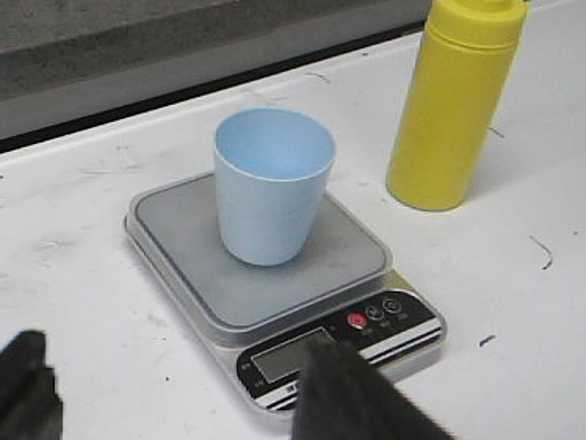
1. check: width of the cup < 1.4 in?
no
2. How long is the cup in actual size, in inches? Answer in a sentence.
The length of the cup is about 4 in.
